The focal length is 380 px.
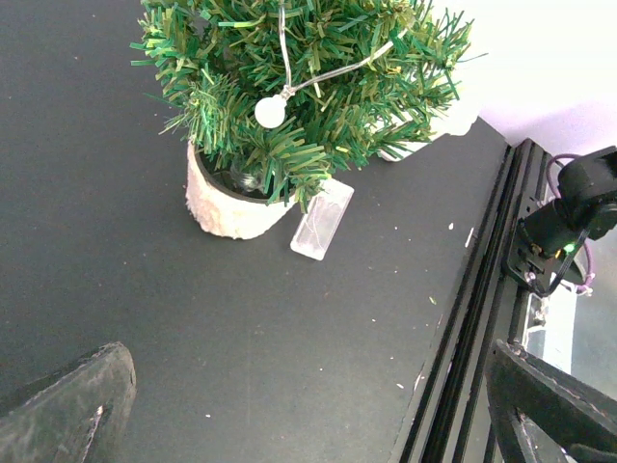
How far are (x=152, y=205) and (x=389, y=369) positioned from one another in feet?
0.849

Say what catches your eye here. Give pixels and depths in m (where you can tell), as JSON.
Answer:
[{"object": "white pot", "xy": [227, 203], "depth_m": 0.295}, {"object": "clear plastic tag", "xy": [322, 218]}, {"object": "tree", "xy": [289, 87], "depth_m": 0.177}, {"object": "white ball", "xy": [270, 112], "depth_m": 0.189}]

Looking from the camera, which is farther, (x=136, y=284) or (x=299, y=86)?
(x=136, y=284)

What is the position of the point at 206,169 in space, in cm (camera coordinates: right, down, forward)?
(-8.2, -5.2, 30.3)

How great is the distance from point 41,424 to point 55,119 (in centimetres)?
35.9

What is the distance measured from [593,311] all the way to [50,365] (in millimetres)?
635

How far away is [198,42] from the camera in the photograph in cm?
19.9

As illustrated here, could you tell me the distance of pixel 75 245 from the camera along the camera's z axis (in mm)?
289

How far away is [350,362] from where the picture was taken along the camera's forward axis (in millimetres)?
333

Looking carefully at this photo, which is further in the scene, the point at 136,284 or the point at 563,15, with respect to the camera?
the point at 563,15

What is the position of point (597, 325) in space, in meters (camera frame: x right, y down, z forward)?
(0.394, 0.125, 0.513)

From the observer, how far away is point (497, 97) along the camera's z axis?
748 mm

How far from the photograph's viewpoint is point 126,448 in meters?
0.236

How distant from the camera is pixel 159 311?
28.9cm

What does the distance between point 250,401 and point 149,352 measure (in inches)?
3.21

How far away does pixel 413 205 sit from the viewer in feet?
1.599

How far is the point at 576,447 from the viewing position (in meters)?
0.063

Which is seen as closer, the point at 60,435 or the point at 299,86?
the point at 60,435
